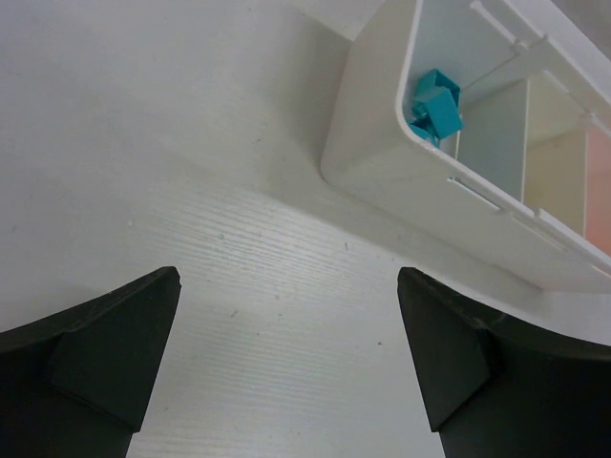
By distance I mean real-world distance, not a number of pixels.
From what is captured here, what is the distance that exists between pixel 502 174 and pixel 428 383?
0.22 metres

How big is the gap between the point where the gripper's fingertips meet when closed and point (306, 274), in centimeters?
9.4

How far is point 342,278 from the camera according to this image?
25.6 centimetres

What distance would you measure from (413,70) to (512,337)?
284mm

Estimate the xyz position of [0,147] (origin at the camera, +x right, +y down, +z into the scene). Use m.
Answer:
(-0.144, -0.041, 0.173)

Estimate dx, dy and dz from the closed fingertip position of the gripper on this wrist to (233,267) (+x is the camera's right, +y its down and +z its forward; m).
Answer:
(-0.038, 0.003, 0.070)

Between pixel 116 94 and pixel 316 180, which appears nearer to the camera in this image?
pixel 116 94

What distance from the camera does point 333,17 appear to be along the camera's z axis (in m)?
0.29

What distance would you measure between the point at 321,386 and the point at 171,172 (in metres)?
0.16

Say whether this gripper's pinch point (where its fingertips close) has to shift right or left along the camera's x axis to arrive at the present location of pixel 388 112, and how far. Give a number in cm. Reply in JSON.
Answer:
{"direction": "right", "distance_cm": 4.5}

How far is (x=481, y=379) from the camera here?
0.08 m

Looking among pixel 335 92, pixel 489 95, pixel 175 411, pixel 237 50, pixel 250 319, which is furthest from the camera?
pixel 489 95

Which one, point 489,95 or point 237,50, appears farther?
point 489,95

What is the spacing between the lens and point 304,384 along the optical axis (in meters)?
0.23

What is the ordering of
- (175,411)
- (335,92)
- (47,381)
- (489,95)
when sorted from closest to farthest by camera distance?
(47,381) < (175,411) < (335,92) < (489,95)

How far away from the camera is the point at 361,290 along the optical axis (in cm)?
26.3

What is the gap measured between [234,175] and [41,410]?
0.17 m

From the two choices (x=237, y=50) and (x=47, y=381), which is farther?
(x=237, y=50)

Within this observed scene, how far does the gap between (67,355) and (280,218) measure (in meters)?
0.17

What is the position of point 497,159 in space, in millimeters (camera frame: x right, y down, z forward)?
(147, -58, 287)

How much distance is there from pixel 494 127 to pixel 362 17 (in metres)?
0.14

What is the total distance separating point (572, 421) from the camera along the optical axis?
0.06m

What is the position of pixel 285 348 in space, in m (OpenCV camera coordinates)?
(-0.013, 0.070, 0.228)

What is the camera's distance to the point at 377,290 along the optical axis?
0.884ft

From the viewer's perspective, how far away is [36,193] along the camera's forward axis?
0.18m

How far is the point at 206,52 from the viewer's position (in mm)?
233

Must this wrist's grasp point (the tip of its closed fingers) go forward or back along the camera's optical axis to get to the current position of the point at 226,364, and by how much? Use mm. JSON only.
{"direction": "forward", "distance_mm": 59}
